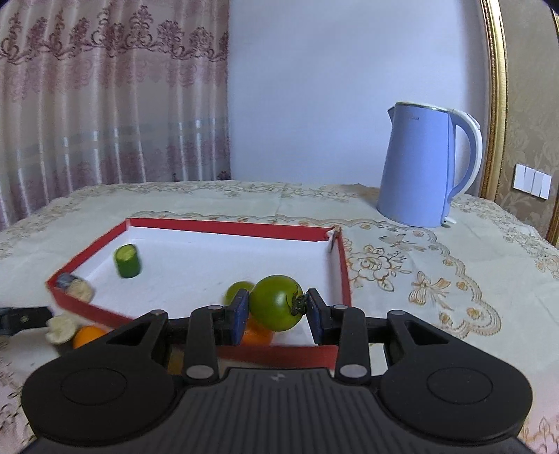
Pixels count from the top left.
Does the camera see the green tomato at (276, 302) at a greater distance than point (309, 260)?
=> no
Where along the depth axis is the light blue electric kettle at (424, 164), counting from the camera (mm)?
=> 403 mm
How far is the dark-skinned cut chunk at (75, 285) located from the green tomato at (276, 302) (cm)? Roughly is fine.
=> 23 cm
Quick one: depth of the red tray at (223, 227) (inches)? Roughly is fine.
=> 14 in
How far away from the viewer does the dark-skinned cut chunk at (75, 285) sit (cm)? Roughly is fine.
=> 21 cm
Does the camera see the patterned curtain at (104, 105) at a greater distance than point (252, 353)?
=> yes
